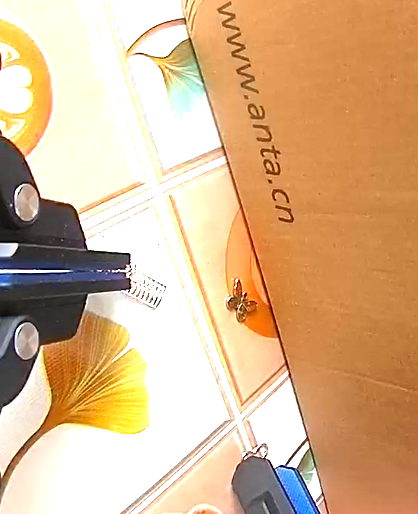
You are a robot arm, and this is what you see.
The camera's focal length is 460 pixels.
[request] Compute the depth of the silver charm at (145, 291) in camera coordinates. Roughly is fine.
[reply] 6 inches
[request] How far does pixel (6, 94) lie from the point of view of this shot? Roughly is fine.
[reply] 4 inches
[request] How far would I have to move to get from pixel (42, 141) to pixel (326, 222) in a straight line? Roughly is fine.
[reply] 4 inches
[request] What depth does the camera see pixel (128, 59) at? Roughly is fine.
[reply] 5 inches
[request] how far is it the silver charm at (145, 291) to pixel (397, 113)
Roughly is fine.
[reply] 4 inches
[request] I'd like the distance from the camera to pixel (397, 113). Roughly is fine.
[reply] 4 inches
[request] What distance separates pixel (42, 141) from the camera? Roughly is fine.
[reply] 5 inches
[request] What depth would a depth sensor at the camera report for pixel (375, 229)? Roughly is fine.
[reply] 5 inches
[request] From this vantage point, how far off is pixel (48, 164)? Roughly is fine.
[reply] 5 inches
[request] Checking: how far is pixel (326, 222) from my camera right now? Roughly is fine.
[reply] 6 inches
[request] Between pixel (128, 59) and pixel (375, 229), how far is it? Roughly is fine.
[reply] 4 inches
